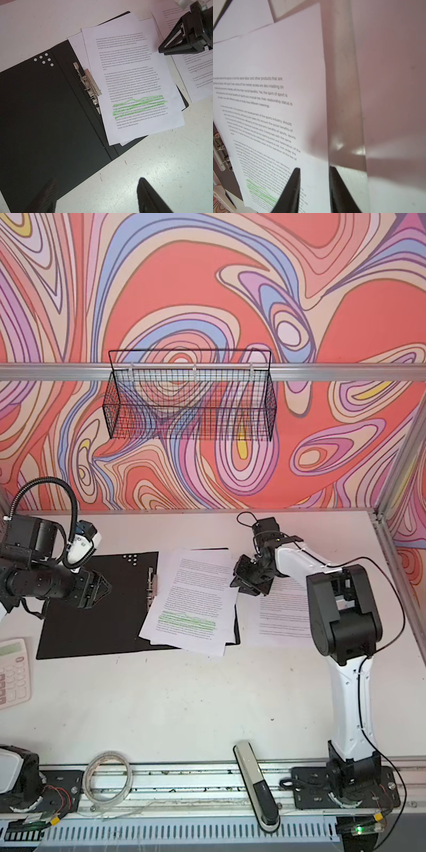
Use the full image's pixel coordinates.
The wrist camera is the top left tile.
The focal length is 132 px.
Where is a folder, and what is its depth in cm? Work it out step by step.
Position in the image: (28, 119)
Edges: (22, 62), (81, 182)
Apparent span = sqrt((81 - 22)^2 + (182 - 62)^2) = 134 px
Real span: about 30.8 cm
Distance = focal length * real span / apparent span = 132 * 30.8 / 134 = 30.3 cm
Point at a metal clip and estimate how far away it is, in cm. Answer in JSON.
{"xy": [89, 84], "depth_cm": 33.6}
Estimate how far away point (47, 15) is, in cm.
35.8
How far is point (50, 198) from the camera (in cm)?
8.0
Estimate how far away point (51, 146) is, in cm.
30.5
